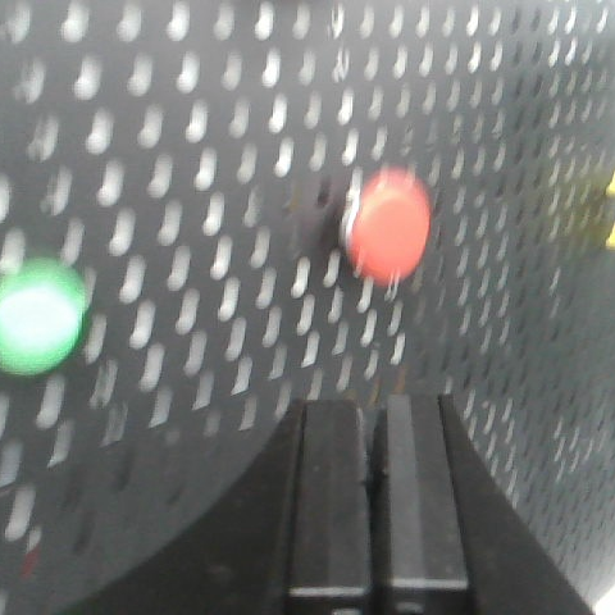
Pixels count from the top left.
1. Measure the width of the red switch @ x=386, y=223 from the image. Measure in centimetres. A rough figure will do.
4
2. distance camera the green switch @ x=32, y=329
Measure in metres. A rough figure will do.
0.18
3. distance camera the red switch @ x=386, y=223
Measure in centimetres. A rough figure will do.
24
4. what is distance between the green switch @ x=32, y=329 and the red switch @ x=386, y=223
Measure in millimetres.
123
